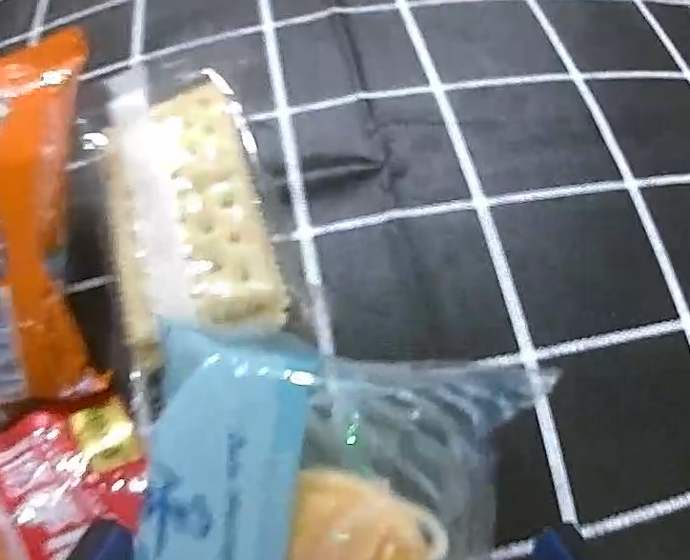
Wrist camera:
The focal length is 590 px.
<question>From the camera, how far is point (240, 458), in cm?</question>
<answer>about 10.5 centimeters</answer>
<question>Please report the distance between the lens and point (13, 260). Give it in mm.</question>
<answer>about 131 millimeters</answer>
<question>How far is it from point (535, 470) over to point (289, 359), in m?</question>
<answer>about 0.068 meters</answer>
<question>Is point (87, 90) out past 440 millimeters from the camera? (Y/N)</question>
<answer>N</answer>
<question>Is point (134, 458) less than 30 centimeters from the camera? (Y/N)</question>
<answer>Y</answer>
